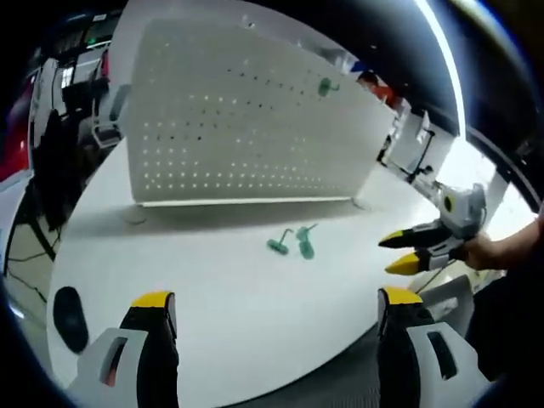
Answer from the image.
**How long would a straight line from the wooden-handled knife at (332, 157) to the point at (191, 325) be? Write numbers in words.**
Not in view.

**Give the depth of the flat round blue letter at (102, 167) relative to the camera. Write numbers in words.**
Not in view.

